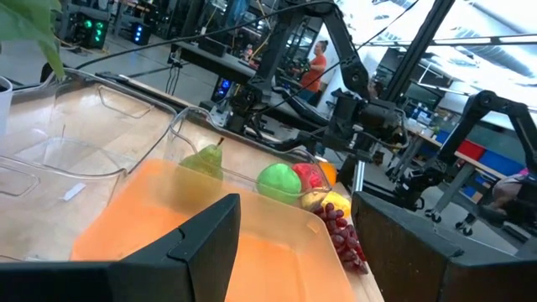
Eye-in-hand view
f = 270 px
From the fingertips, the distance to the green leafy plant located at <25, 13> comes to 29.0 cm.
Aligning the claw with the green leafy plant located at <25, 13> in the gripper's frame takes 22.3 cm to the left and 9.0 cm up.
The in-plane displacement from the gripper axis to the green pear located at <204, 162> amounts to 10.2 cm to the left and 8.3 cm down.
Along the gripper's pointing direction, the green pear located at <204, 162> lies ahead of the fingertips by 25.0 cm.
